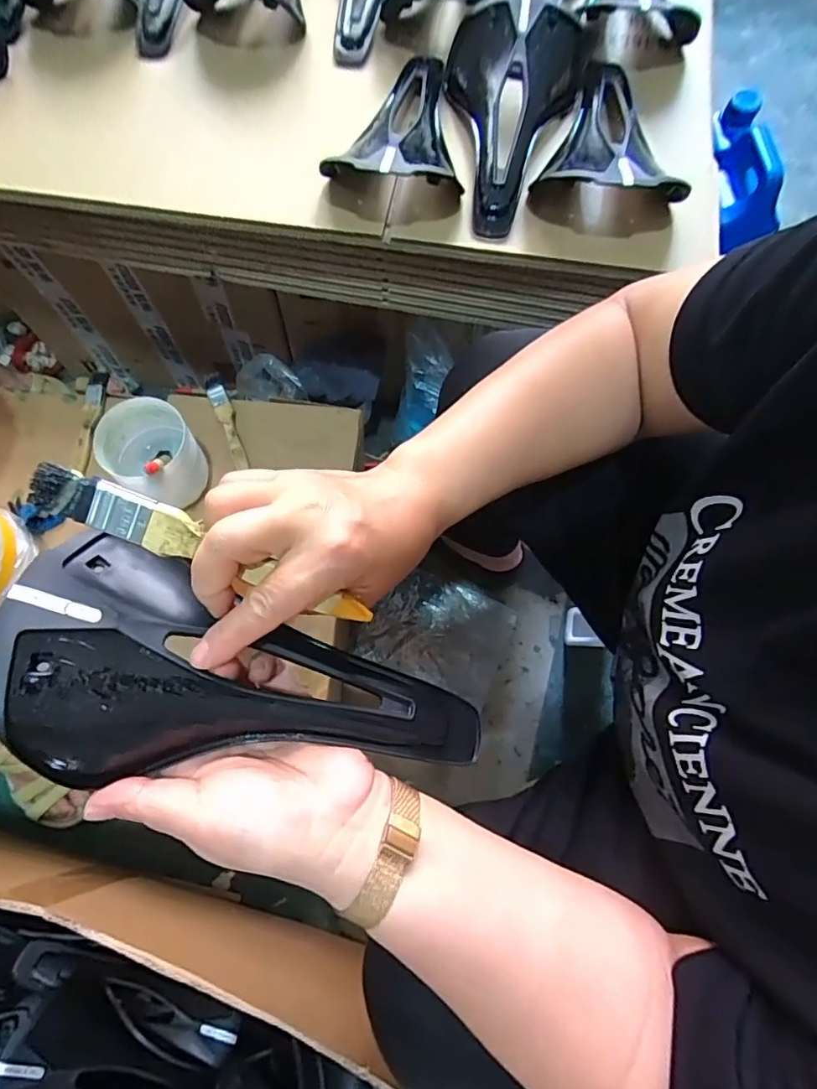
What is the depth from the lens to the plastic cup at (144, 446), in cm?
57.6
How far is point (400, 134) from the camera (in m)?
0.494
